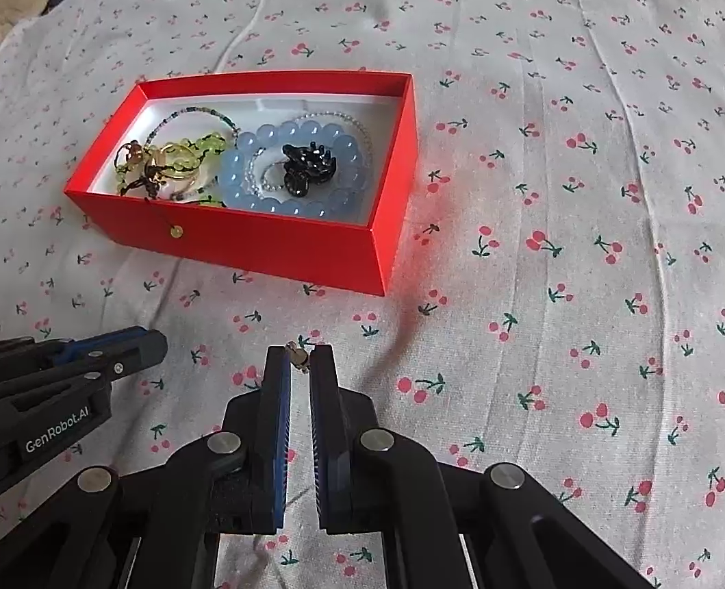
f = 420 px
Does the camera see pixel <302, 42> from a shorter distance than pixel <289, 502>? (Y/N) N
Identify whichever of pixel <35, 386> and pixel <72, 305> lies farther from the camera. pixel <72, 305>
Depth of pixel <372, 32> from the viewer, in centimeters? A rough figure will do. 27 cm
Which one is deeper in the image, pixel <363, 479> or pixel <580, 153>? pixel <580, 153>
